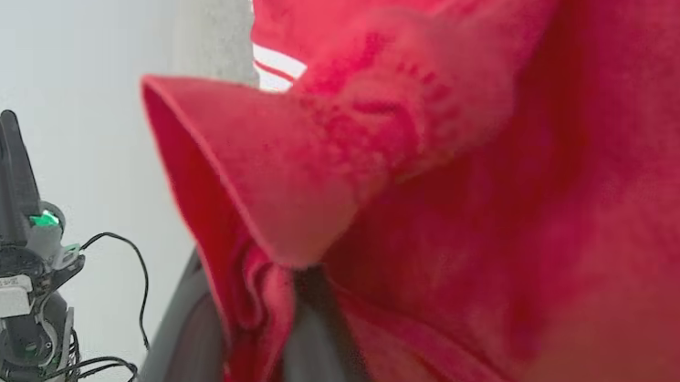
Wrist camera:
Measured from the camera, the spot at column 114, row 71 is 72 centimeters away.
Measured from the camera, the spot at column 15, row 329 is 28 centimeters away.
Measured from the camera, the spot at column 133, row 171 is 74 centimeters away.
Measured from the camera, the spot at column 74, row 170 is 71 centimeters away.
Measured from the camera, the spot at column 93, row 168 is 72 centimeters away.
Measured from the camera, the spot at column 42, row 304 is 29 centimeters away.
